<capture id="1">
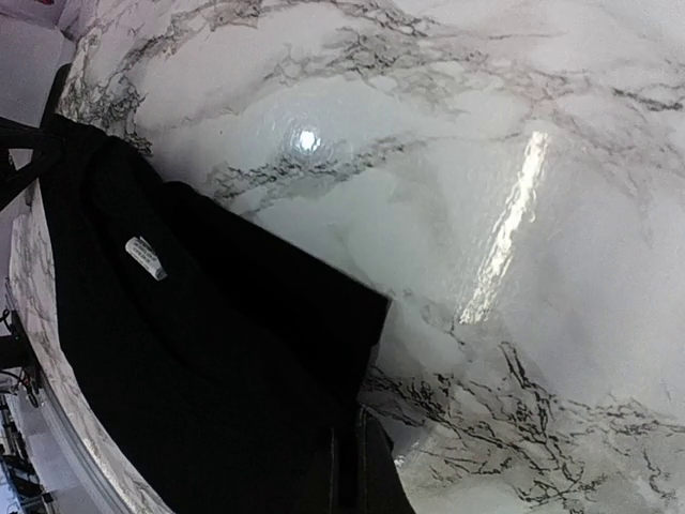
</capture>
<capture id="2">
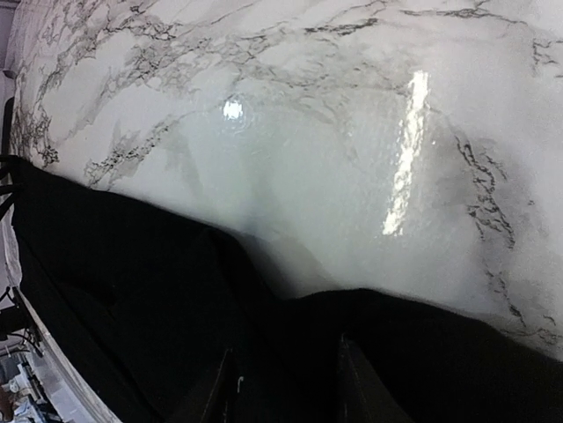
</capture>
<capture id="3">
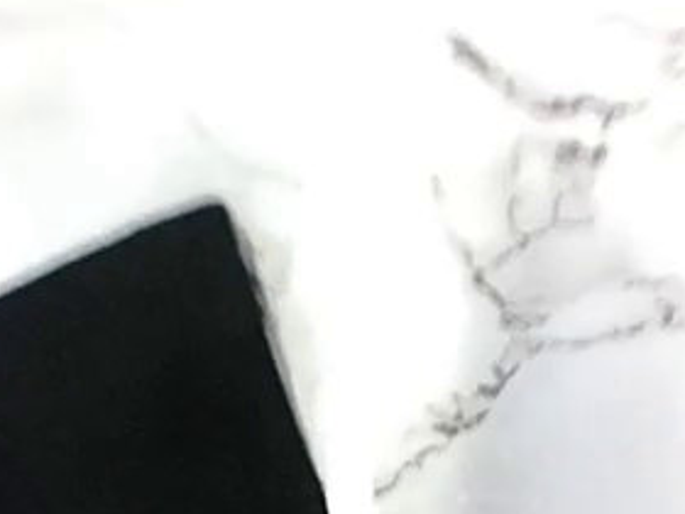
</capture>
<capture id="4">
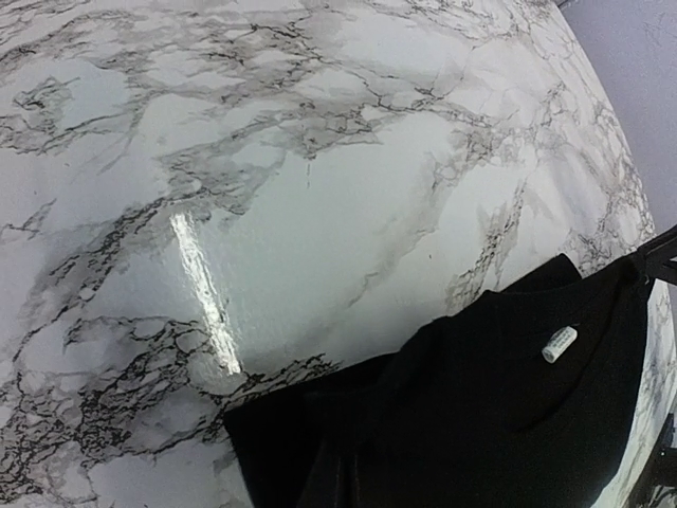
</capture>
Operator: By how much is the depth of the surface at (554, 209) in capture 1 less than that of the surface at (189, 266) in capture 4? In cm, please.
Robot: 2.1 cm
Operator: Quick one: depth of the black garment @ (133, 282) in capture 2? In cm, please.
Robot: 19.6 cm
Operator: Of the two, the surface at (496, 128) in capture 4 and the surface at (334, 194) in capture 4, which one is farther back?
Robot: The surface at (496, 128) in capture 4
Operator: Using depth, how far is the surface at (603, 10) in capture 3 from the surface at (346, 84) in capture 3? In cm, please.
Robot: 3.9 cm
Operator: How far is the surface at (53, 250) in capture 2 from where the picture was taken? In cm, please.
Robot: 29.7 cm
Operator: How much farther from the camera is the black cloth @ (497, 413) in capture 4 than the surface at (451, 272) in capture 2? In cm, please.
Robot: 9.4 cm
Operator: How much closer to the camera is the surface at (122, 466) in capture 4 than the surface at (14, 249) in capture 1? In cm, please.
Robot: 42.4 cm
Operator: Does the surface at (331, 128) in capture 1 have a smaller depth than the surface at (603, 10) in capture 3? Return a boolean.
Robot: False
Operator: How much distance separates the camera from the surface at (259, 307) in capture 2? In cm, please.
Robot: 13.7 cm
